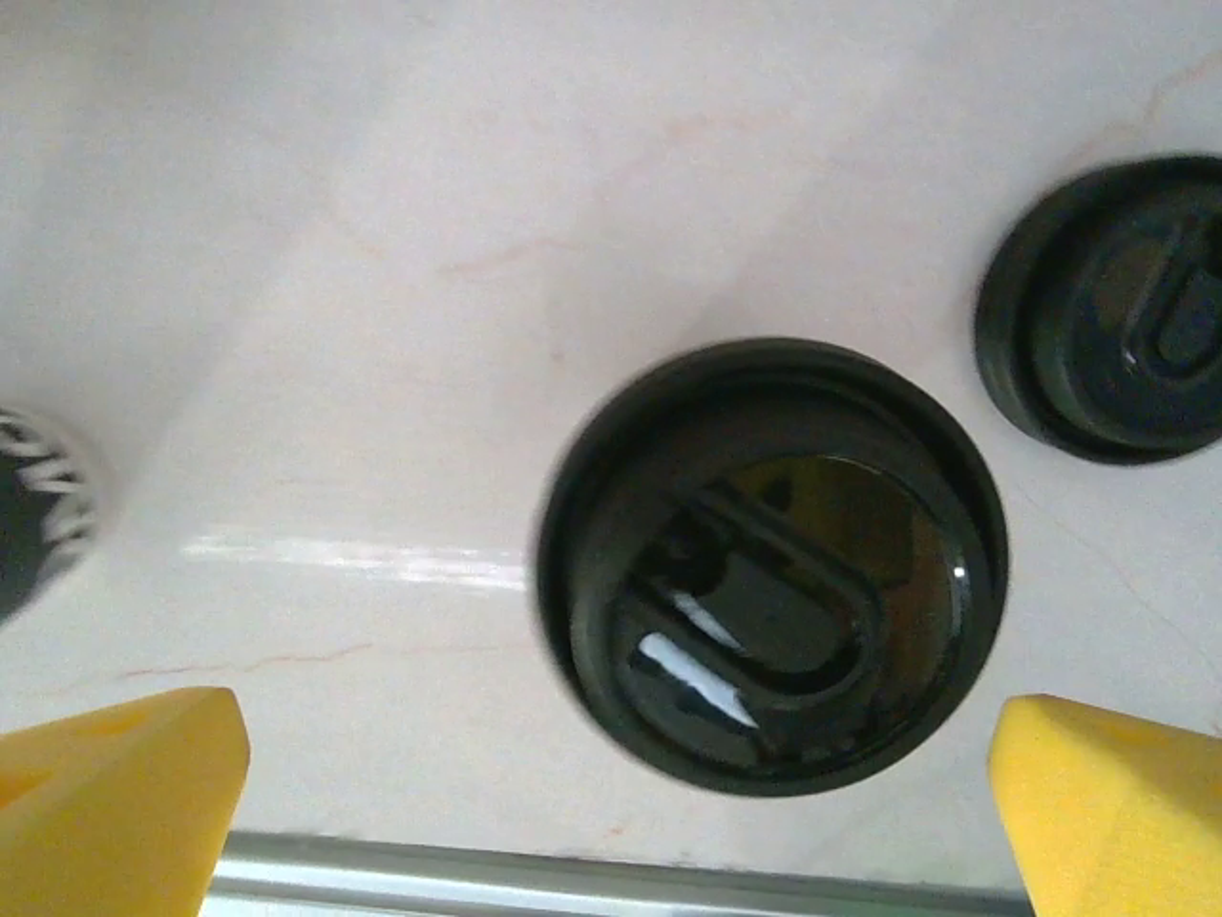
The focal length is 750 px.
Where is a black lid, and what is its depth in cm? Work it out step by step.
Pixel: (1100, 295)
Opposite edges: (1098, 172), (1098, 459)
Span in pixels = 459 - 172 = 287 px
True span ≈ 8.3 cm
Depth = focal length · true span / span in pixels = 750 · 8.3 / 287 = 21.7 cm
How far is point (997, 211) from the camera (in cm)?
22.5
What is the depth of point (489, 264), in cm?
23.2
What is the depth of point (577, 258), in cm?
23.1
